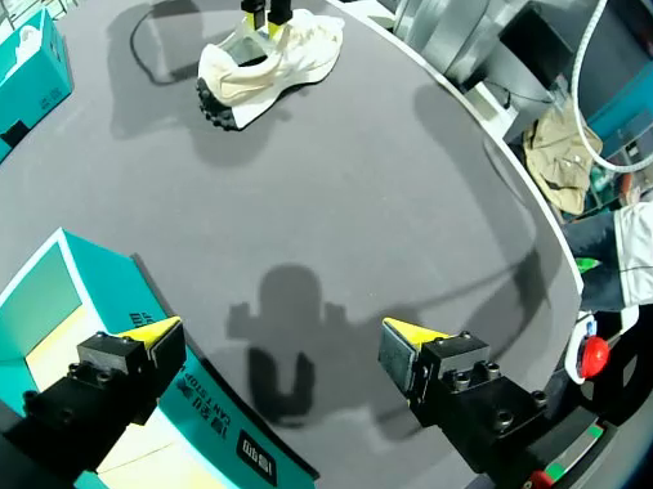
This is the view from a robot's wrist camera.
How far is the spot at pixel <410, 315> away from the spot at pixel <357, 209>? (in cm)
15.3 centimetres
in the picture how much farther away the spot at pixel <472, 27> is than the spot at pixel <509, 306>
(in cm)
14.2 centimetres
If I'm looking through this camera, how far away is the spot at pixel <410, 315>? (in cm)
33.0 centimetres
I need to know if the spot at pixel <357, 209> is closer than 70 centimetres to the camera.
yes
